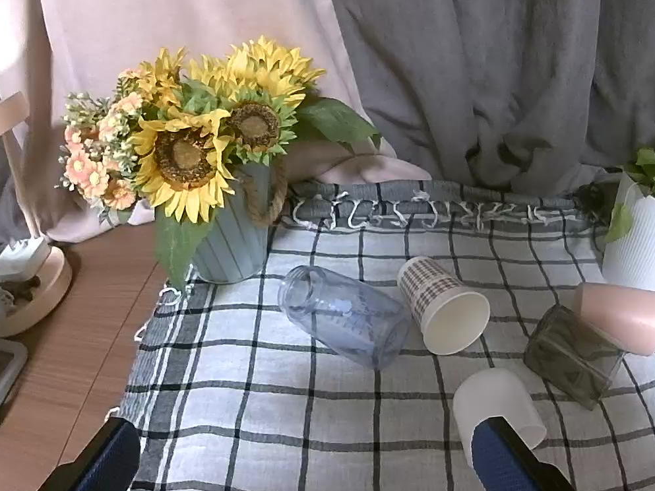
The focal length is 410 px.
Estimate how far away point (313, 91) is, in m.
0.46
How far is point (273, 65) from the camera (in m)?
0.36
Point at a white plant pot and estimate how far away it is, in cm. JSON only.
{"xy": [652, 257], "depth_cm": 35.0}
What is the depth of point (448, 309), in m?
0.35
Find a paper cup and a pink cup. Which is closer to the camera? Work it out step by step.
Paper cup: pixel (450, 313), depth ≈ 35.9 cm
Pink cup: pixel (626, 317), depth ≈ 32.6 cm
Compare the depths: 32.6 < 35.9
Closer: pink cup
